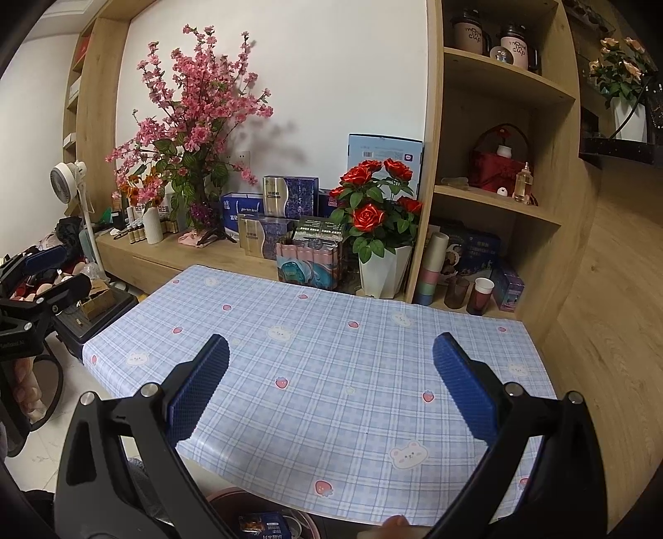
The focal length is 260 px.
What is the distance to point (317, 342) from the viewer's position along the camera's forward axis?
582mm

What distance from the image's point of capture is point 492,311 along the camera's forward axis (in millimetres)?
744

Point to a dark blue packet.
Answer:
(263, 523)

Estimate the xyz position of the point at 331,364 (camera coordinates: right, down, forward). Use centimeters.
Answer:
(-0.2, 21.2, 52.1)

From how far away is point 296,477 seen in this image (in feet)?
0.95

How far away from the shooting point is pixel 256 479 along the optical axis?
281mm

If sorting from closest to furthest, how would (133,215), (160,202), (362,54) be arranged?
(362,54)
(160,202)
(133,215)

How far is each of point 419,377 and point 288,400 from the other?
27.5 cm

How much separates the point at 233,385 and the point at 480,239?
3.035 feet

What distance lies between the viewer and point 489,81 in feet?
1.65

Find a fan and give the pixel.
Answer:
[68, 178]

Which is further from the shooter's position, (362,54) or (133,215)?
(133,215)

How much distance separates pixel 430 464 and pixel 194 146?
3.072 feet

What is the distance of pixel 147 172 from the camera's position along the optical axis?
1053mm

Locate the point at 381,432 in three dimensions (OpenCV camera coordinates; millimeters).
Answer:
(87, 292, 373)

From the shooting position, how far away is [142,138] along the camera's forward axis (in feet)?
2.60

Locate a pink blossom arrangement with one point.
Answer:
(195, 125)

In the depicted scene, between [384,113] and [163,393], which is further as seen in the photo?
[384,113]

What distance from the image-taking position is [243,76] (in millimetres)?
902

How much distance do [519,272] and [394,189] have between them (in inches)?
22.64
